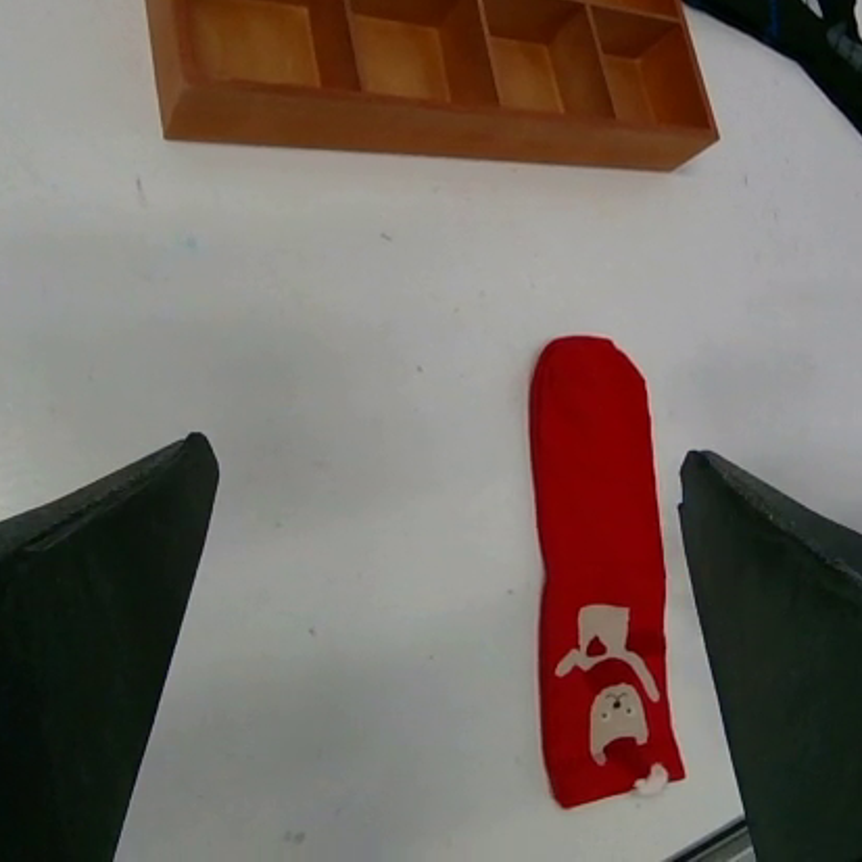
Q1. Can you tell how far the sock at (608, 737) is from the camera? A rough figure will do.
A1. about 0.42m

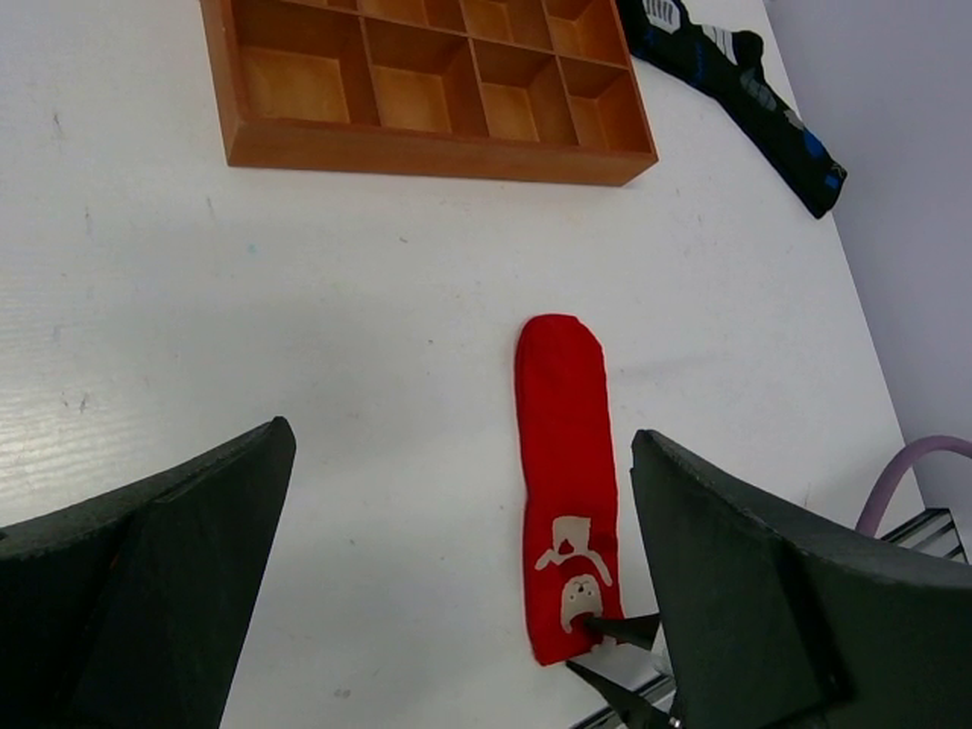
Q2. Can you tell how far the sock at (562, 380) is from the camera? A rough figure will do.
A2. about 0.46m

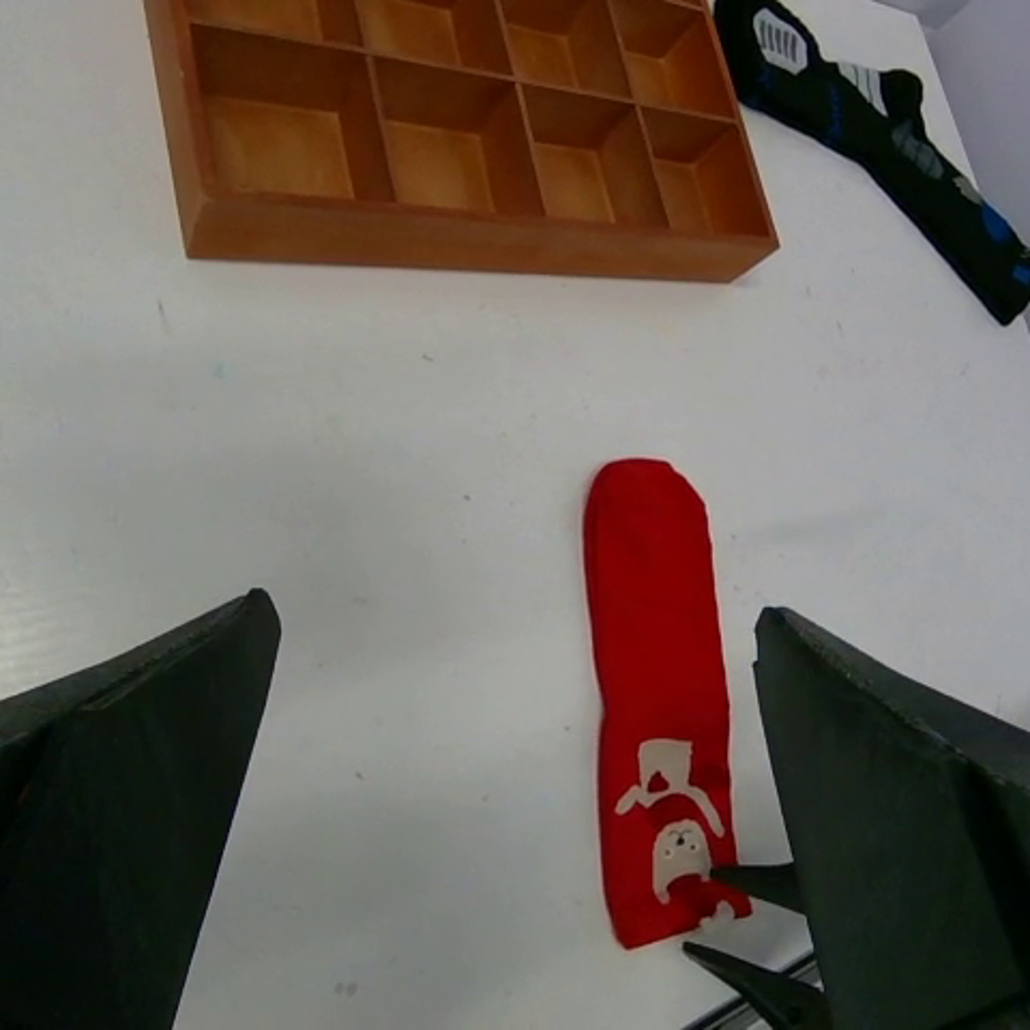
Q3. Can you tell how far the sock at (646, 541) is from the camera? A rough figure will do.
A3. about 0.46m

